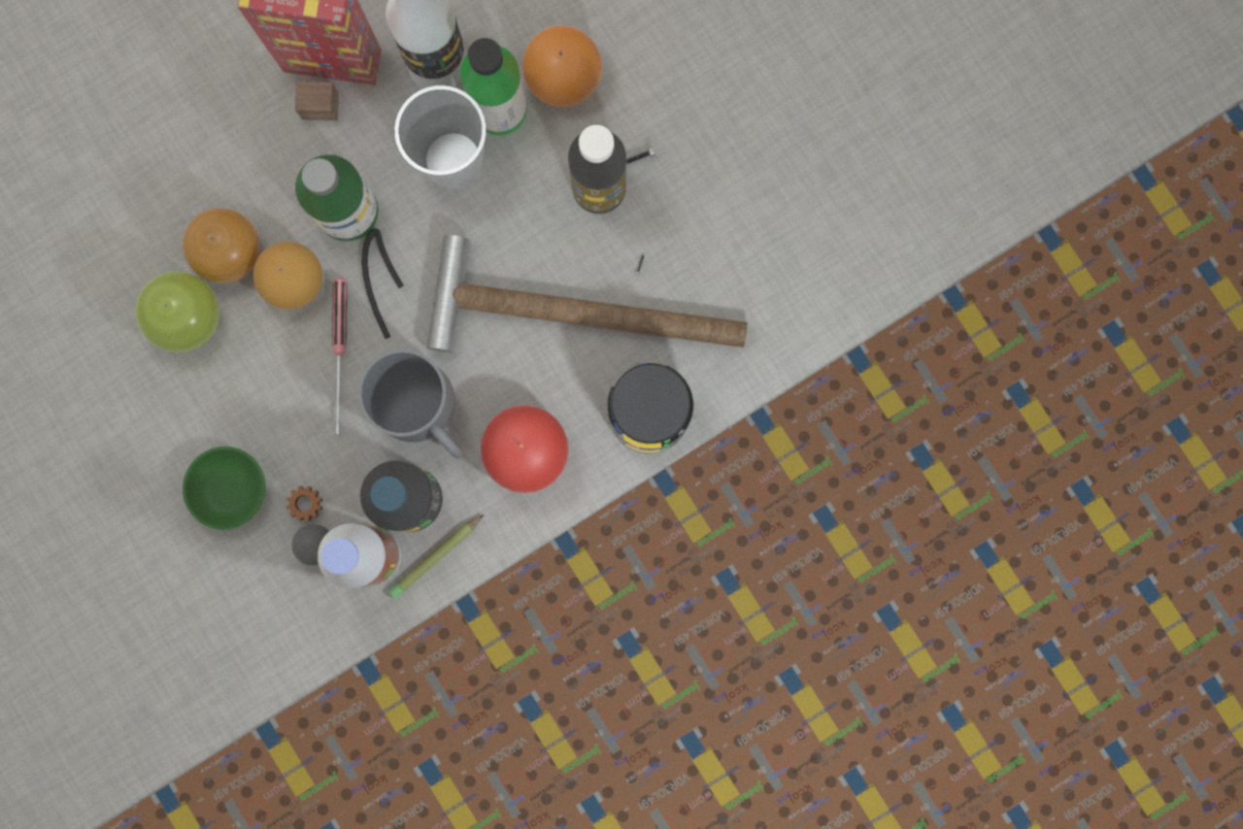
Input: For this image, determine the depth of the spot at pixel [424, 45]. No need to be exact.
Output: 1.4 m.
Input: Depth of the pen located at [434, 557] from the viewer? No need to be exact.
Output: 1.4 m.
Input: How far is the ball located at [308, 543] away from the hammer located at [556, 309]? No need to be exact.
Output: 0.3 m.
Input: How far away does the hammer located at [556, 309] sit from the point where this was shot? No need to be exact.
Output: 1.5 m.
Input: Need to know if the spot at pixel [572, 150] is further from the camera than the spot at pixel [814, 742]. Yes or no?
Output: No.
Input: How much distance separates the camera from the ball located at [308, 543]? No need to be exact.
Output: 1.4 m.
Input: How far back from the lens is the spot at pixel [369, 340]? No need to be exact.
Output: 1.5 m.
